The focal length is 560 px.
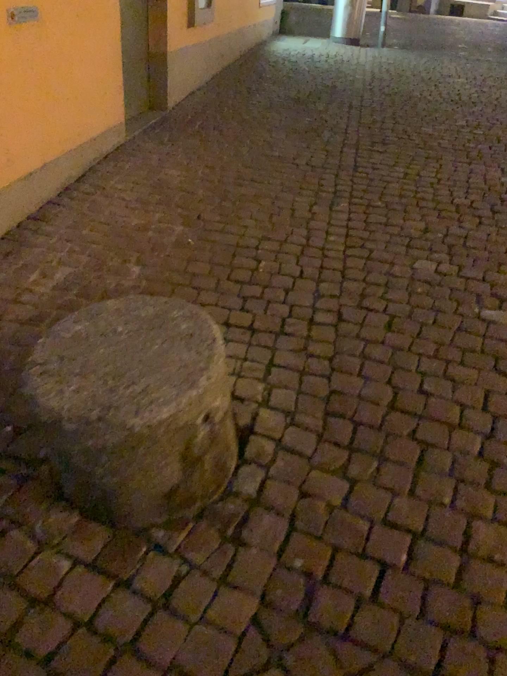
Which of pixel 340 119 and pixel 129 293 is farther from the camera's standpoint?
pixel 340 119

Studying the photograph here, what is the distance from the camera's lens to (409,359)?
2027 millimetres

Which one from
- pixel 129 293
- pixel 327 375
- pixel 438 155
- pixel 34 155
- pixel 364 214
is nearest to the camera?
pixel 327 375

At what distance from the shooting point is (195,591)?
129cm

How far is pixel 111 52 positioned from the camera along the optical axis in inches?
135

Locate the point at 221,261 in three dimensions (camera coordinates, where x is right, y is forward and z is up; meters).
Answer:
(-0.14, 2.54, 0.31)

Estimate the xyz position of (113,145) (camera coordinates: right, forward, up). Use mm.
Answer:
(-906, 3654, 1209)

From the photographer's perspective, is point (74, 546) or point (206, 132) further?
point (206, 132)

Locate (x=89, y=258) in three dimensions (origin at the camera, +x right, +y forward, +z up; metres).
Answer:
(-0.71, 2.44, 0.31)

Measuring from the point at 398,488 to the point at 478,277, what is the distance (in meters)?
1.39

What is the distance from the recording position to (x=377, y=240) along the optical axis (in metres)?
2.86

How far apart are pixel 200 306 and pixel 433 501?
113 cm

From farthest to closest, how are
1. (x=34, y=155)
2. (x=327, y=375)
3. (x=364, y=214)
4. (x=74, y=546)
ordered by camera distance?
(x=364, y=214)
(x=34, y=155)
(x=327, y=375)
(x=74, y=546)

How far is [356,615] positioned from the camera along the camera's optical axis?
1.24 m

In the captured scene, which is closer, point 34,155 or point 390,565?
point 390,565

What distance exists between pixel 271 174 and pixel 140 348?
248 cm

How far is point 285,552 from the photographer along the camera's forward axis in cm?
138

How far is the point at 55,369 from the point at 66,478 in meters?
0.28

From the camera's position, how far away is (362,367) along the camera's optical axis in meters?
1.98

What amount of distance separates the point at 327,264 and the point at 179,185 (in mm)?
1126

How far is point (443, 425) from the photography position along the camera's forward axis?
1.75m

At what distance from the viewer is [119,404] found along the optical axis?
1197mm

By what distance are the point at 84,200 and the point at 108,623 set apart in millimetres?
2237
